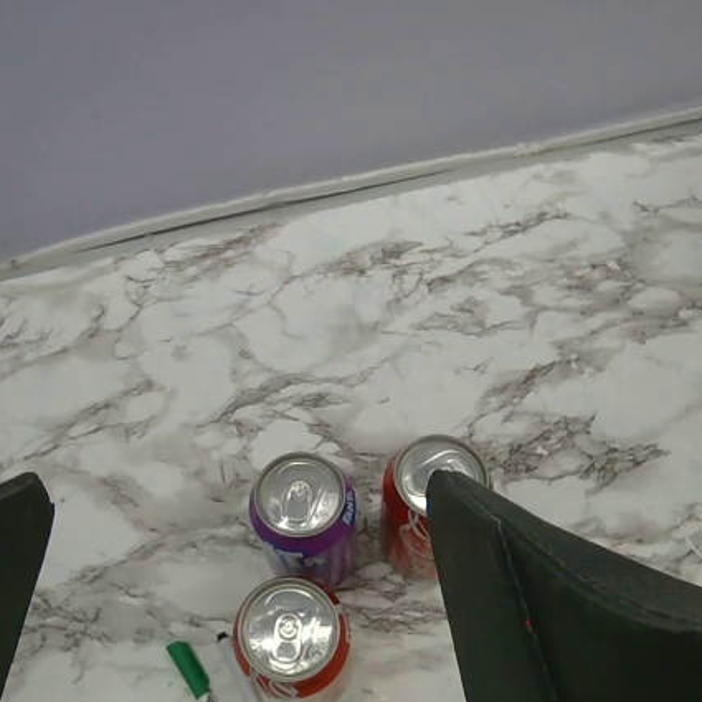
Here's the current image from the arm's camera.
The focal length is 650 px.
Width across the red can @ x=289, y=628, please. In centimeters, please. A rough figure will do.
6 cm
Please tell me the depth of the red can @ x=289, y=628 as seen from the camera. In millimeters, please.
342 mm
